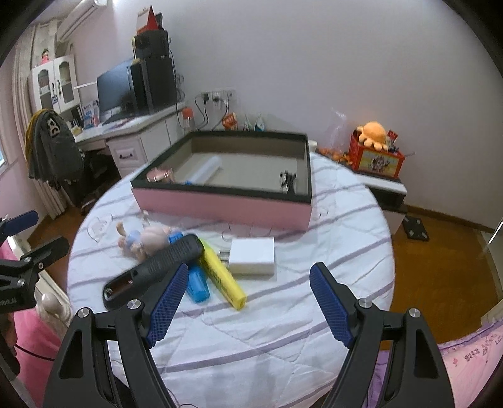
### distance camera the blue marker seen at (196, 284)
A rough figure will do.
About 8 in.

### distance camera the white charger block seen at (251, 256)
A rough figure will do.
About 8 in.

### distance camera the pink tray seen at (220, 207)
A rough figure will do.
About 10 in.

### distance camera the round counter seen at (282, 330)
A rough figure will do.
About 6 in.

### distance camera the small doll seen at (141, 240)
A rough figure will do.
About 9 in.

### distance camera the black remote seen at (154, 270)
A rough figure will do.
About 8 in.

